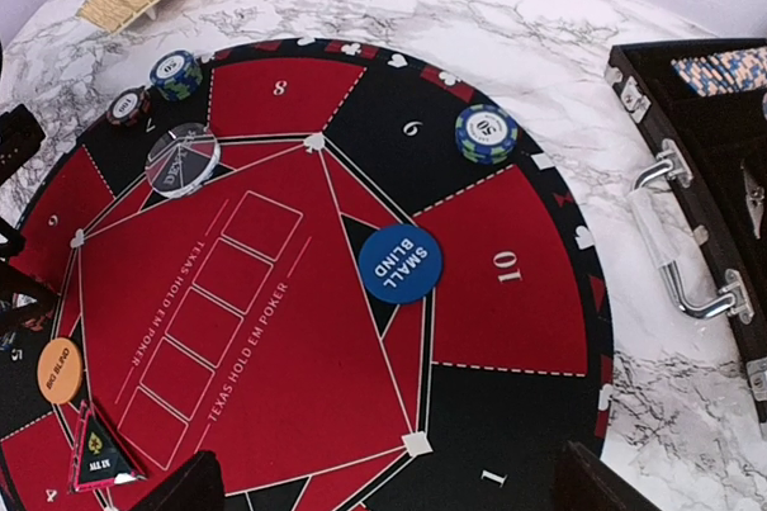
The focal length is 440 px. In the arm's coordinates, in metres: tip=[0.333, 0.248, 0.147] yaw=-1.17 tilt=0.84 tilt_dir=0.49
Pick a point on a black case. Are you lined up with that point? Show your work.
Black case: pixel (697, 137)
Spot straight below the gripper: (410, 446)
Offset right in the picture ~ 0.211 m
Offset up in the picture ~ 0.179 m
Picture right, in the arm's axes = (cos(yaw), sin(yaw)) = (cos(-1.17), sin(-1.17)) = (0.390, -0.921)
Picture up, in the arm's axes = (-sin(yaw), cos(yaw)) = (0.921, 0.390)
Move = offset right * picture right + offset up * picture up = 0.211 * (0.390, -0.921) + 0.179 * (0.921, 0.390) = (0.247, -0.125) m
Goal = tip + move = (0.333, 0.248) + (0.247, -0.125) = (0.580, 0.123) m
Distance to move = sqrt(0.247**2 + (-0.125)**2) = 0.277 m
Lined up (within 0.02 m)? 0.277 >= 0.02, so no
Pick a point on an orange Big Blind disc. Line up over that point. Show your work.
Orange Big Blind disc: pixel (61, 363)
Spot straight below the gripper: (410, 446)
Offset right in the picture ~ -0.246 m
Offset up in the picture ~ 0.036 m
Picture right, in the arm's axes = (cos(yaw), sin(yaw)) = (cos(-1.17), sin(-1.17)) = (0.390, -0.921)
Picture up, in the arm's axes = (-sin(yaw), cos(yaw)) = (0.921, 0.390)
Move = offset right * picture right + offset up * picture up = -0.246 * (0.390, -0.921) + 0.036 * (0.921, 0.390) = (-0.063, 0.241) m
Goal = tip + move = (0.333, 0.248) + (-0.063, 0.241) = (0.270, 0.489) m
Distance to move = sqrt((-0.063)**2 + 0.241**2) = 0.249 m
Lined up to begin with (within 0.02 m)? 0.249 >= 0.02, so no
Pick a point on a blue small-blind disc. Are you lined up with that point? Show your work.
Blue small-blind disc: pixel (399, 258)
Spot straight below the gripper: (410, 446)
Offset right in the picture ~ -0.004 m
Offset up in the picture ~ 0.106 m
Picture right, in the arm's axes = (cos(yaw), sin(yaw)) = (cos(-1.17), sin(-1.17)) = (0.390, -0.921)
Picture up, in the arm's axes = (-sin(yaw), cos(yaw)) = (0.921, 0.390)
Move = offset right * picture right + offset up * picture up = -0.004 * (0.390, -0.921) + 0.106 * (0.921, 0.390) = (0.096, 0.045) m
Goal = tip + move = (0.333, 0.248) + (0.096, 0.045) = (0.429, 0.293) m
Distance to move = sqrt(0.096**2 + 0.045**2) = 0.106 m
Lined up (within 0.02 m)? 0.106 >= 0.02, so no
